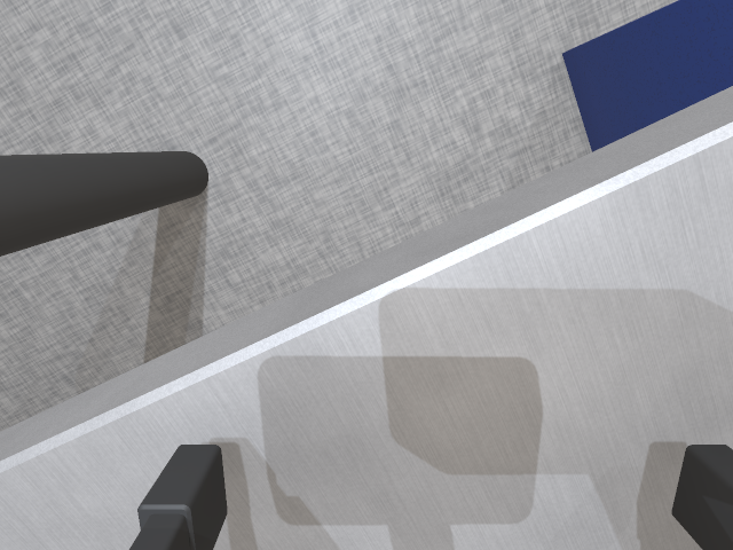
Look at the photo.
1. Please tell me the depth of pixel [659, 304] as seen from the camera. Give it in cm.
9.0 cm
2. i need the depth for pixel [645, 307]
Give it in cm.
9.0 cm
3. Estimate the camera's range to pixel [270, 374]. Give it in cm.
9.2 cm
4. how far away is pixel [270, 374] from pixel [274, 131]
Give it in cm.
80.2 cm
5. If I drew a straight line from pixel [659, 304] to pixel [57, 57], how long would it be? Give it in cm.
101.1 cm
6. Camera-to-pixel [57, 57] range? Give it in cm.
77.2 cm
